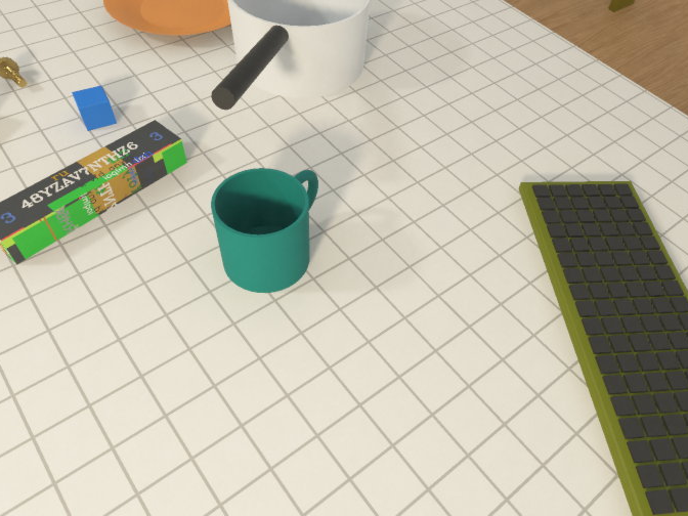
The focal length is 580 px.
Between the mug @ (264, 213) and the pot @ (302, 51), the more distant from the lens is the pot.
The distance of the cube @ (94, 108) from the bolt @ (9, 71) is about 0.14m.
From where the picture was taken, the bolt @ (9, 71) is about 0.70m away.
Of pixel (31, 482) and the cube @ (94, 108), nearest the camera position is pixel (31, 482).
